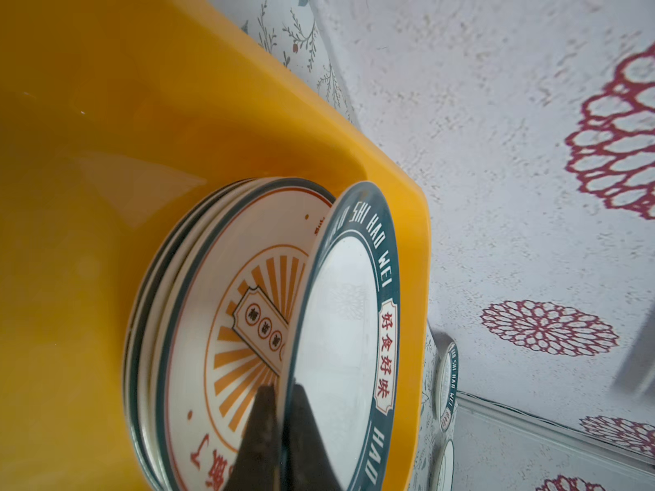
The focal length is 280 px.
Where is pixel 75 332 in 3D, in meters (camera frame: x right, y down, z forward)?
(-0.107, 0.035, 0.100)

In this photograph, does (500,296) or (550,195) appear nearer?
(550,195)

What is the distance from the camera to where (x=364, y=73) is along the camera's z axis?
0.999 ft

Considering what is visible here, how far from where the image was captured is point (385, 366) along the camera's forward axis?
0.699ft

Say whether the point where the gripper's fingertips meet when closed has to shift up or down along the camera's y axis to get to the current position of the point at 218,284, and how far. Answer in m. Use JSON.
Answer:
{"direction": "up", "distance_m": 0.034}

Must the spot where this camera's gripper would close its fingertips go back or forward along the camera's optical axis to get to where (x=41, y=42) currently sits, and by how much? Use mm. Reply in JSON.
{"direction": "back", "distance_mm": 21}

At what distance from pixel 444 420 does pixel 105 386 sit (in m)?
0.770

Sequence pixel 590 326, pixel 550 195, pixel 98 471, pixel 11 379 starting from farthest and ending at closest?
pixel 590 326 > pixel 550 195 > pixel 98 471 > pixel 11 379

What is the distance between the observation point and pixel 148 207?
0.122 meters

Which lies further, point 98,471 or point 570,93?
point 570,93

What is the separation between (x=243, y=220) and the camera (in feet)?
0.404

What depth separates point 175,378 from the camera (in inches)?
3.75

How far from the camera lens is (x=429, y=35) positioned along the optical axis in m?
0.265

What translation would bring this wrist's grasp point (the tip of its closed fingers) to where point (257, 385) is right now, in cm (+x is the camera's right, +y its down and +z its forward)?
(-2.0, 1.8, 4.7)

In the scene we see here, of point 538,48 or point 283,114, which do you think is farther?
point 538,48

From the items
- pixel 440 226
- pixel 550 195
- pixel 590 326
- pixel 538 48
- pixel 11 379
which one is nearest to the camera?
pixel 11 379

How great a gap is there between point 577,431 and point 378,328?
3.009ft

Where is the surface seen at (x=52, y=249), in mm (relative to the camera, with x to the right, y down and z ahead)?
(-110, 2, 92)

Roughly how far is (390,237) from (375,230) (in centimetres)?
2.2

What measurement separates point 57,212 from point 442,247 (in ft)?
1.578

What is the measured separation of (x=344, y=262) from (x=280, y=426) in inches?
3.93

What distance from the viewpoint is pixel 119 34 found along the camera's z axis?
0.243 feet

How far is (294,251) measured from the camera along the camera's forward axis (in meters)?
0.164

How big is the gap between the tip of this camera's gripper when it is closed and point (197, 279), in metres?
0.052

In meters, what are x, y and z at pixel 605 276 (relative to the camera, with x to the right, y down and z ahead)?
(0.345, 0.037, 0.416)

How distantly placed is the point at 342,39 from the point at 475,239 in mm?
314

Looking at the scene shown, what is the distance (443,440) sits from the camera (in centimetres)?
71.9
